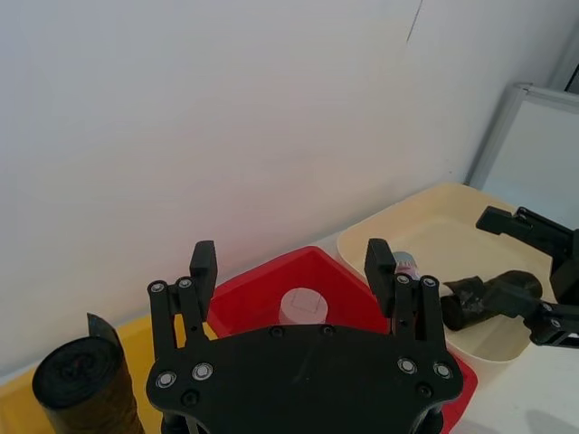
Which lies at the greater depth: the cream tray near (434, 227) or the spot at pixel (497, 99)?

spot at pixel (497, 99)

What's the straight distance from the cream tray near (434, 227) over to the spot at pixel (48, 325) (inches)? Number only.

23.4

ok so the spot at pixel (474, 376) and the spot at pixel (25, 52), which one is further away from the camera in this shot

spot at pixel (474, 376)

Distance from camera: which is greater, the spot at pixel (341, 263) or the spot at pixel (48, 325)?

spot at pixel (341, 263)

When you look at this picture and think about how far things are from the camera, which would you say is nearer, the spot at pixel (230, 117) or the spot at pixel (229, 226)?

spot at pixel (230, 117)

